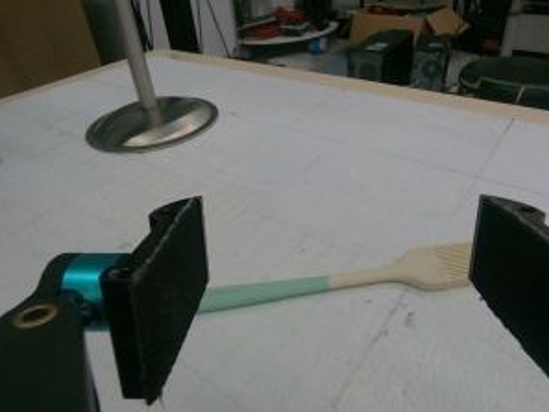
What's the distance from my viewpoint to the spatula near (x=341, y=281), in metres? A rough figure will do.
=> approx. 0.24 metres
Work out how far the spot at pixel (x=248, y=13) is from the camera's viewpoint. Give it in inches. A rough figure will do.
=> approx. 120 inches
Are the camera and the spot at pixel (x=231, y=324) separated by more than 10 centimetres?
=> yes
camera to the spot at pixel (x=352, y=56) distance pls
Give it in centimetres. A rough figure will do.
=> approx. 172 centimetres
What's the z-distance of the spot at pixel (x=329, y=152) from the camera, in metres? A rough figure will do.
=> approx. 0.37 metres
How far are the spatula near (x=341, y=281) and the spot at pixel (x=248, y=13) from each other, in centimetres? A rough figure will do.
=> approx. 320 centimetres
